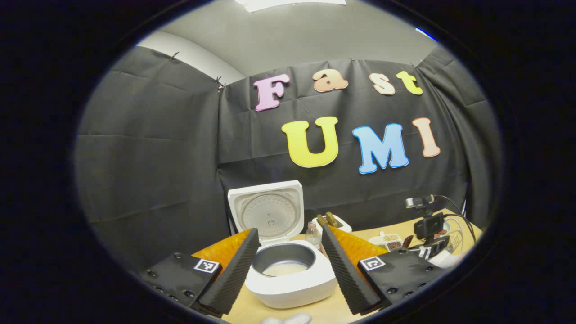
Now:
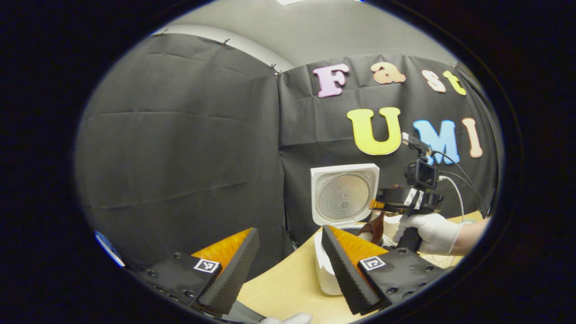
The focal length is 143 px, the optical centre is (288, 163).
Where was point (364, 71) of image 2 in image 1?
[305, 80]
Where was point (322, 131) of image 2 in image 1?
[257, 146]
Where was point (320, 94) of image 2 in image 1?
[257, 108]
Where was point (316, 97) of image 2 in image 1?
[253, 111]
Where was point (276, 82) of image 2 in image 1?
[218, 96]
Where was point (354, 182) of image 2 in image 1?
[275, 201]
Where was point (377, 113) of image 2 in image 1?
[313, 124]
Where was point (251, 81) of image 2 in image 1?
[190, 97]
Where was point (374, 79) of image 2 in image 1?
[314, 88]
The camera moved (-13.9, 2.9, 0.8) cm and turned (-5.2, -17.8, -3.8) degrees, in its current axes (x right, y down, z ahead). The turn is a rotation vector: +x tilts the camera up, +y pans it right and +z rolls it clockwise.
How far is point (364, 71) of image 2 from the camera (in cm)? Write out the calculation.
Same point in image 1: (305, 80)
Lens distortion: too large to triangulate
Depth by eye ≈ 79.0 cm
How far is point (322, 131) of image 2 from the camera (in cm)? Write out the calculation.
Same point in image 1: (257, 146)
Lens distortion: too large to triangulate
Depth by eye ≈ 97.0 cm
